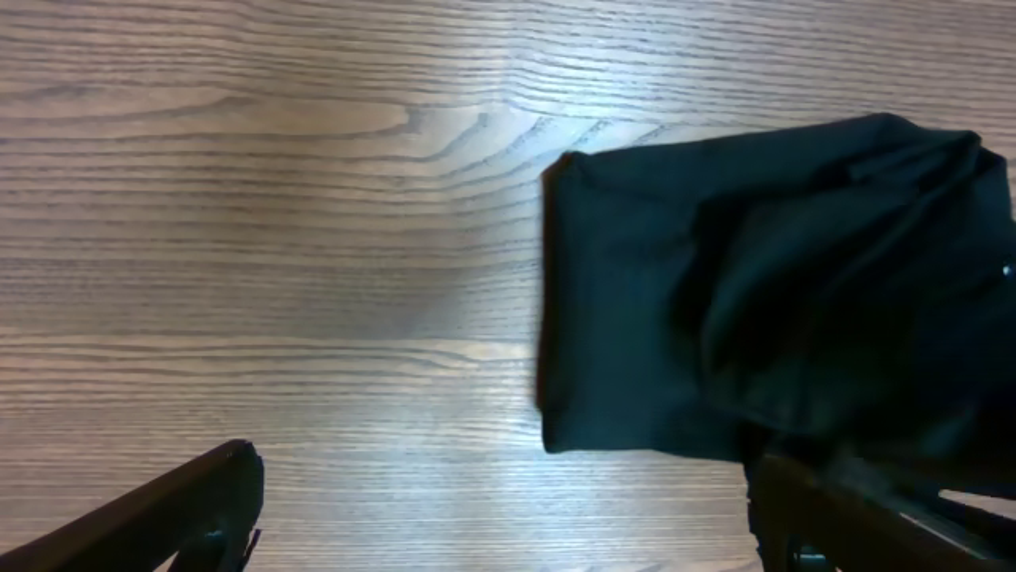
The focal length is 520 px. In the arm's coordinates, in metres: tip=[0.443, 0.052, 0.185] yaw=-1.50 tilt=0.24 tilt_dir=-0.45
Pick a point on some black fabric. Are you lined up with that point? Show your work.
Black fabric: at (781, 301)
Spot straight below the gripper: (466, 263)
Gap right in the picture ~ 0.179 m
Gap up in the picture ~ -0.023 m
Picture right, in the arm's axes = (cos(yaw), sin(yaw)) = (cos(-1.50), sin(-1.50)) = (0.071, -0.997)
Picture up, in the arm's axes = (-sin(yaw), cos(yaw)) = (0.997, 0.071)
Move = gap right * picture right + gap up * picture up = 0.179 * (0.071, -0.997) + (-0.023) * (0.997, 0.071) = (-0.010, -0.180) m
New position = tip + move = (0.443, 0.052) + (-0.010, -0.180) = (0.433, -0.128) m
Distance to move = sqrt((-0.010)**2 + (-0.180)**2) = 0.180 m
Lined up (within 0.02 m)? 0.180 >= 0.02, so no
